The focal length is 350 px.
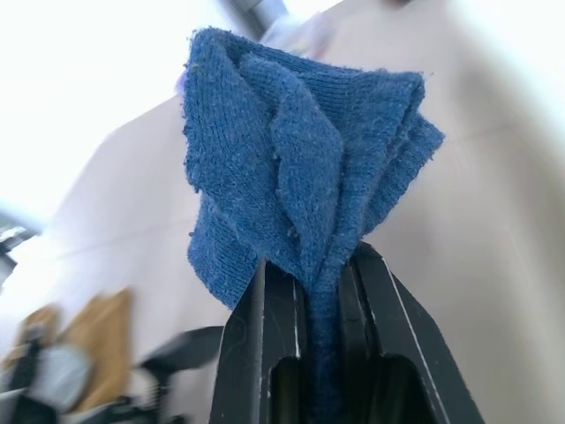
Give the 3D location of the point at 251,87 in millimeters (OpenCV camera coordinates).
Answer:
(-7, -32, 89)

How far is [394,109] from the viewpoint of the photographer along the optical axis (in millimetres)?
79

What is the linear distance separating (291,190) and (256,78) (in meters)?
0.036

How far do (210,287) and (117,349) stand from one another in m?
0.283

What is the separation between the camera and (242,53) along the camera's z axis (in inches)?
3.88

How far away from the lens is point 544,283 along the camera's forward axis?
17.7 cm

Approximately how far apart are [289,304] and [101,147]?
91.3cm

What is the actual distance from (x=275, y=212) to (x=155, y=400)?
7.91 inches

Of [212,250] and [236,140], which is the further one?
[212,250]

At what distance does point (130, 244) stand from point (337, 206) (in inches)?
17.44

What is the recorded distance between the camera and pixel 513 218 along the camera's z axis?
8.04 inches

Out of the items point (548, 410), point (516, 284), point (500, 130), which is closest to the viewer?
point (548, 410)

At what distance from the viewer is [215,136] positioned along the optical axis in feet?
0.261

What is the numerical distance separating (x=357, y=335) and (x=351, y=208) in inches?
1.03

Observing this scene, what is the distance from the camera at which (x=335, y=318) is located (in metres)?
0.066

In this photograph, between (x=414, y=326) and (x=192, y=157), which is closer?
(x=414, y=326)

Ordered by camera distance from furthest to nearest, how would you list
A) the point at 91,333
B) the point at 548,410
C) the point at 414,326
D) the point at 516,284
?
the point at 91,333, the point at 516,284, the point at 548,410, the point at 414,326

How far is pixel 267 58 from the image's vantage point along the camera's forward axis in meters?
0.104

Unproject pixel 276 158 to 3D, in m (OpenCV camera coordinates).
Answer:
(-0.001, -0.012, 0.078)

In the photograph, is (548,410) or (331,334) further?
(548,410)

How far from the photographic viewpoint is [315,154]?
75 mm

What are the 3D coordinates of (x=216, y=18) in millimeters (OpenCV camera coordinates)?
(-134, -406, 728)

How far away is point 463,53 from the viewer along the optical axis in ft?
0.986
